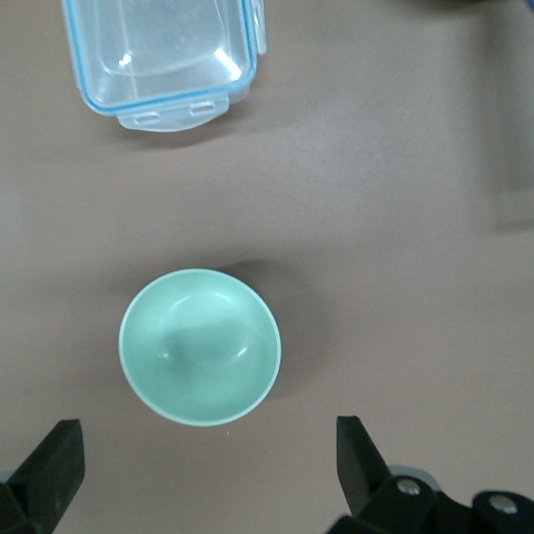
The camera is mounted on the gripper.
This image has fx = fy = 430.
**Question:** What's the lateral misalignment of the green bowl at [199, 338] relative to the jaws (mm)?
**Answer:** 23 mm to the left.

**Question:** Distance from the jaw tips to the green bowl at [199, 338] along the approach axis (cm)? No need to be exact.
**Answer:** ~24 cm.

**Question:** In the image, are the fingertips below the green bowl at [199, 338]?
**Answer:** Yes.

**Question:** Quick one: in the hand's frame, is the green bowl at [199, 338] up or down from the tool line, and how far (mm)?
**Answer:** 33 mm down.

